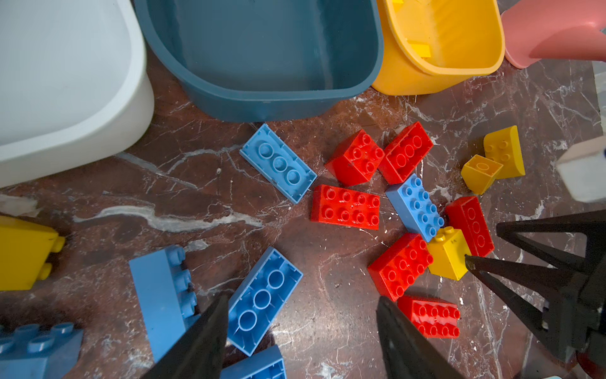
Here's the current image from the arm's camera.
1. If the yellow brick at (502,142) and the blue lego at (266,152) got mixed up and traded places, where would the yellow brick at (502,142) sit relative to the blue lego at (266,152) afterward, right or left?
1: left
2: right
1
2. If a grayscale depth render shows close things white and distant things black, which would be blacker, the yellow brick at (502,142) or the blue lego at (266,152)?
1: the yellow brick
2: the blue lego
1
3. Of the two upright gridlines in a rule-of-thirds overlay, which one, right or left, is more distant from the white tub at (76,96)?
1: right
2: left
1
